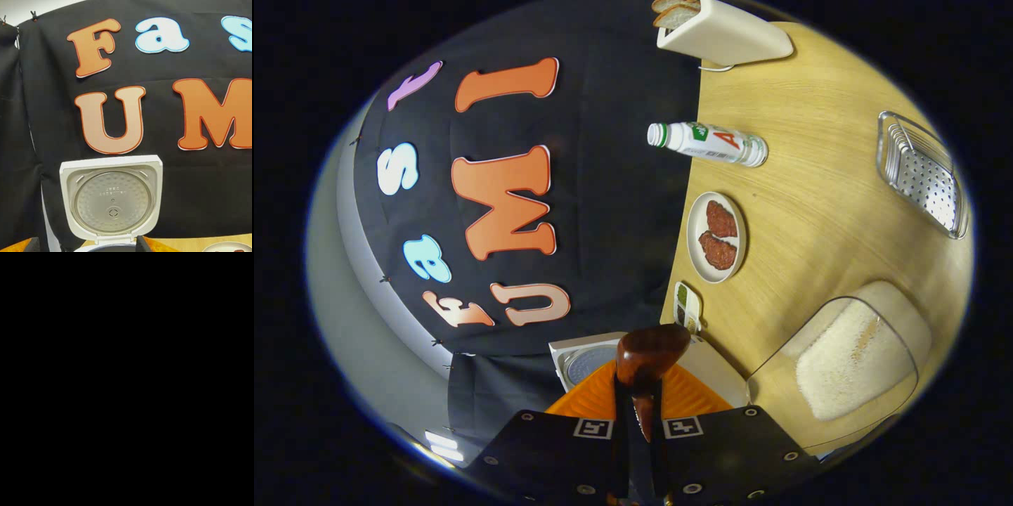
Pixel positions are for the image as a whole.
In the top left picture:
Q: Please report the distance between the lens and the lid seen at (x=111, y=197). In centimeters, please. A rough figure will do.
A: ~45 cm
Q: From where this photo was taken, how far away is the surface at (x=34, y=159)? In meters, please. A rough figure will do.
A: ~0.98 m
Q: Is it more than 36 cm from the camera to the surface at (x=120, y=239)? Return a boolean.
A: true
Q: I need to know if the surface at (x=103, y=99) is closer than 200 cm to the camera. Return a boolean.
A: true
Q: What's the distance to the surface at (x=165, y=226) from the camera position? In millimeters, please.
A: ~766 mm
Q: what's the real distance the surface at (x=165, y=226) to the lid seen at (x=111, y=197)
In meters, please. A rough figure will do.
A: ~0.48 m
